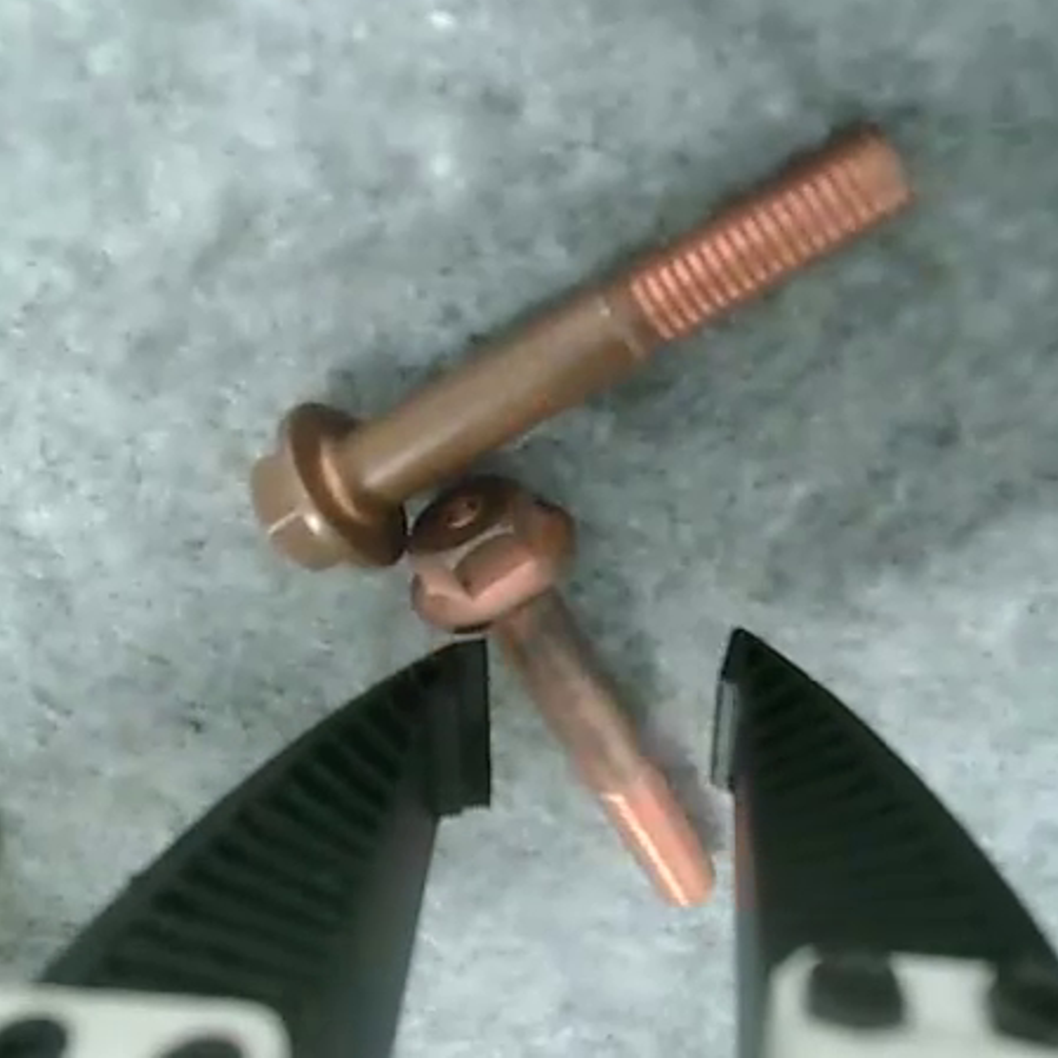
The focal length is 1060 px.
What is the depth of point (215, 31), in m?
0.105
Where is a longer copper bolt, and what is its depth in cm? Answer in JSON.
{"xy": [335, 486], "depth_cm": 11.6}
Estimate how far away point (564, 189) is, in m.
0.109
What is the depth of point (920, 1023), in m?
0.070
